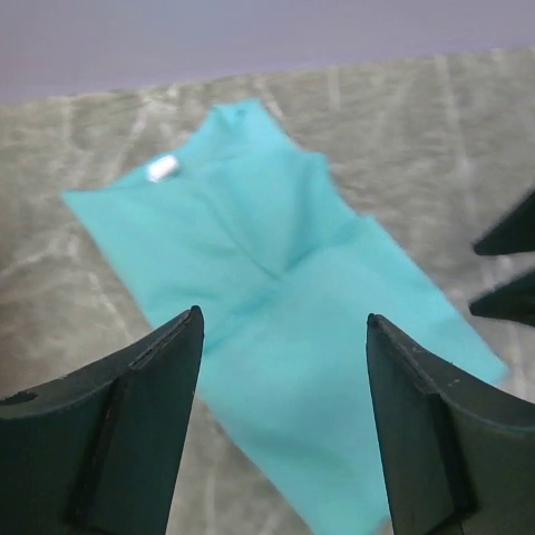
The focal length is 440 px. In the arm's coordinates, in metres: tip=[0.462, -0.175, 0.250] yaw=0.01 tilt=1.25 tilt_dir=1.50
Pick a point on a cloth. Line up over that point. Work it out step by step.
Cloth: at (247, 236)
Spot straight below the gripper: (228, 386)
Gap right in the picture ≈ 0.008 m
Gap up in the picture ≈ 0.136 m
Picture right, in the arm's axes = (cos(yaw), sin(yaw)) = (cos(0.01), sin(0.01)) = (1.000, 0.010)
Picture up, in the arm's axes = (-sin(yaw), cos(yaw)) = (-0.010, 1.000)
Move = gap right × picture right + gap up × picture up = 0.008 × (1.000, 0.010) + 0.136 × (-0.010, 1.000) = (0.007, 0.136) m
New position = tip + move = (0.462, -0.175) + (0.007, 0.136) = (0.469, -0.039) m
Distance to move = √(0.007² + 0.136²) = 0.136 m
Lined up before moving (within 0.02 m)? 0.136 ≥ 0.02, so no
